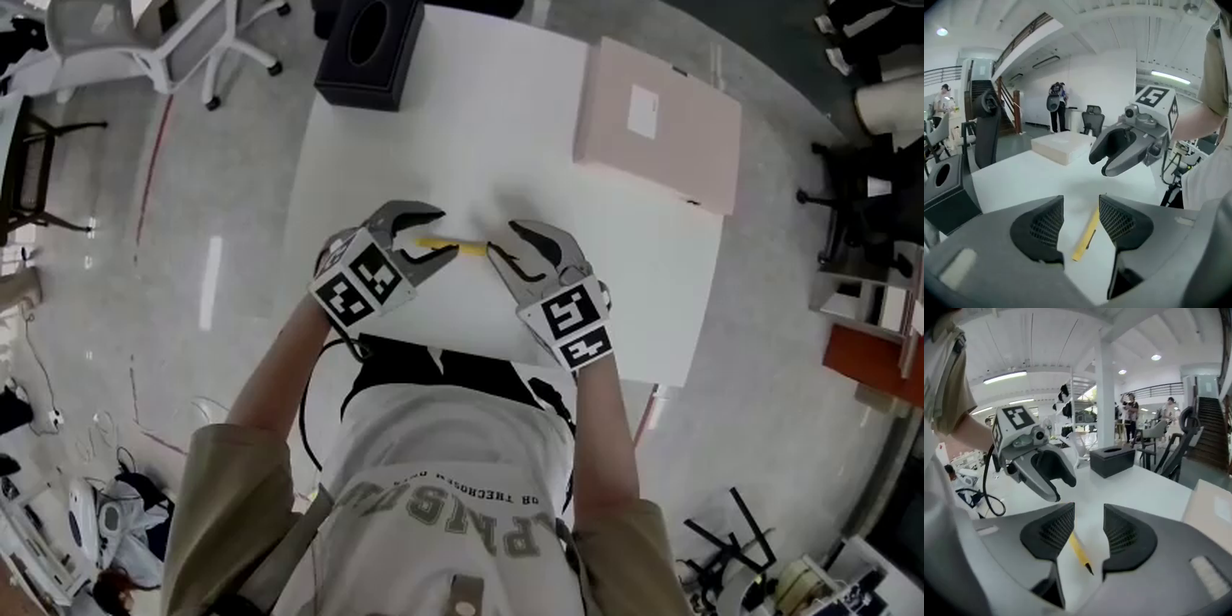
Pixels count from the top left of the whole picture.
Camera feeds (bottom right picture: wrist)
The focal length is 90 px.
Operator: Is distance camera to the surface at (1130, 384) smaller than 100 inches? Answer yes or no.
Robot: No.
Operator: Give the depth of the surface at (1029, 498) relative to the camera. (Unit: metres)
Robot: In camera coordinates, the surface at (1029, 498) has a depth of 0.298 metres.
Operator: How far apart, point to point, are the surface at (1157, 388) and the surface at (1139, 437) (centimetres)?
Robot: Taking depth into account, the surface at (1157, 388) and the surface at (1139, 437) are 606.1 centimetres apart.
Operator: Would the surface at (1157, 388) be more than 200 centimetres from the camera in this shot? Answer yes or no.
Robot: Yes.
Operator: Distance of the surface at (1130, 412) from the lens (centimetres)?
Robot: The surface at (1130, 412) lies at roughly 218.6 centimetres from the camera.
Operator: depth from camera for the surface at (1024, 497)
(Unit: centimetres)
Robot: In this image, the depth of the surface at (1024, 497) is roughly 30.3 centimetres.
